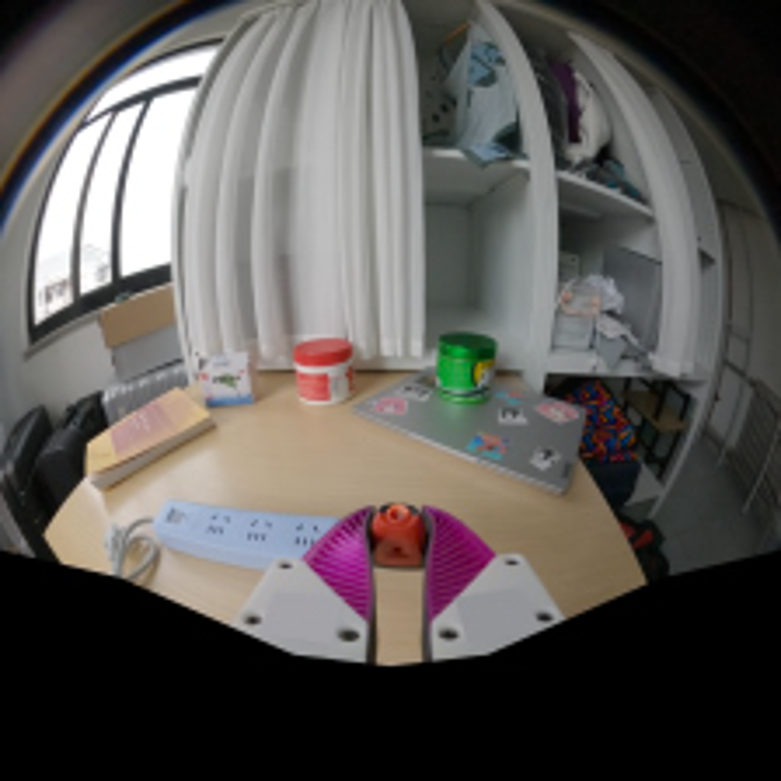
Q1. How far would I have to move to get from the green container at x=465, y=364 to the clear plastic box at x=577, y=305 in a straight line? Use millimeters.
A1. 348 mm

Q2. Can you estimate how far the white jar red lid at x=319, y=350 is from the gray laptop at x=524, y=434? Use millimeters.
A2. 323 mm

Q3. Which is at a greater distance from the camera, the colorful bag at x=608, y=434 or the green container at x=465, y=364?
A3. The colorful bag

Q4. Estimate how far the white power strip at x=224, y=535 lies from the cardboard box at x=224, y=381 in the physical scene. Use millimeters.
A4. 332 mm

